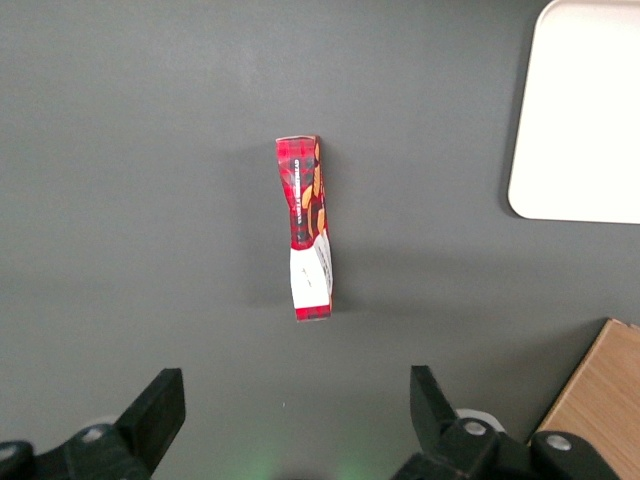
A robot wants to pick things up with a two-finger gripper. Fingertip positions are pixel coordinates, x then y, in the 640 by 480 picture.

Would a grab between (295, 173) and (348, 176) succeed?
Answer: No

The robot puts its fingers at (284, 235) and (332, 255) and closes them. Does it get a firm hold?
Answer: Yes

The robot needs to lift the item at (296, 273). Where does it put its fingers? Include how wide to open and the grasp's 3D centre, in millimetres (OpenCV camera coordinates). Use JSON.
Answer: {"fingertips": [[273, 230], [334, 227]], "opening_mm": 71, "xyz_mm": [-22, -19, 458]}

